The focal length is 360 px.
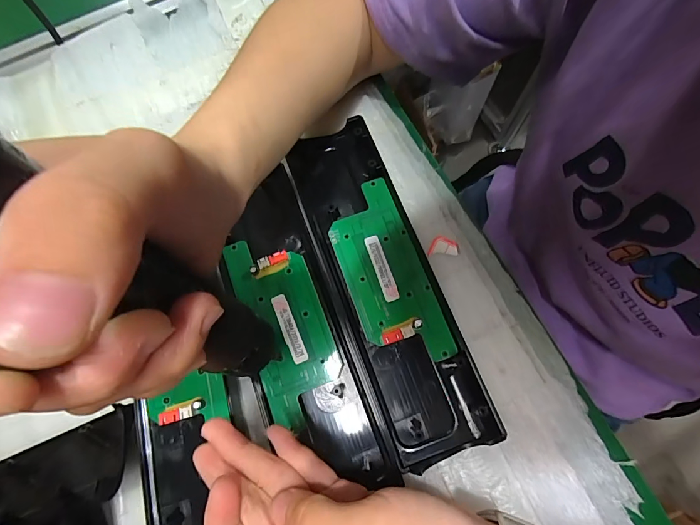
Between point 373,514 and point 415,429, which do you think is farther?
point 415,429

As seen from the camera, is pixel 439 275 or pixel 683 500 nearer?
pixel 439 275

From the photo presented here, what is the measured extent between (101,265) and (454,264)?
0.236 meters

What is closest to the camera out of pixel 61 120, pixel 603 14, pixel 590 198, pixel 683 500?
pixel 603 14

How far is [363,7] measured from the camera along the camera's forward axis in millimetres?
245

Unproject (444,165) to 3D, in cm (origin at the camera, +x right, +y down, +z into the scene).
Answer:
(30.9, -31.5, 116.8)

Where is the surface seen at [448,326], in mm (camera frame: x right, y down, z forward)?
(67, 43, 242)

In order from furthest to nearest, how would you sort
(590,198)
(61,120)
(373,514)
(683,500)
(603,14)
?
(683,500)
(61,120)
(590,198)
(603,14)
(373,514)

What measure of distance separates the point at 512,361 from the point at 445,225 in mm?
109

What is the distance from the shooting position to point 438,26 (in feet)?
0.773

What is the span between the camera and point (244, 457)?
7.19 inches

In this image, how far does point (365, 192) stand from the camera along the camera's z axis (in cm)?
27.0

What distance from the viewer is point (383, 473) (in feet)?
0.744

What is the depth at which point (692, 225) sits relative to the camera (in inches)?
8.02

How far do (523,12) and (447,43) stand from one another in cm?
5.1

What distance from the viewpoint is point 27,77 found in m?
0.334

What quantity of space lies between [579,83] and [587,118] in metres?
0.022

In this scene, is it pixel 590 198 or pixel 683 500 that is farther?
pixel 683 500

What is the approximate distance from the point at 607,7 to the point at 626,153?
7.6 cm

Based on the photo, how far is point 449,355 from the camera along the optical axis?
0.236 metres

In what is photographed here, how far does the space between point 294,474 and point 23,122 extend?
1.215 ft

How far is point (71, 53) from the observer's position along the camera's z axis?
32.9cm

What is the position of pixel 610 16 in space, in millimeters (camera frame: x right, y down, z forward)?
(135, -127, 185)
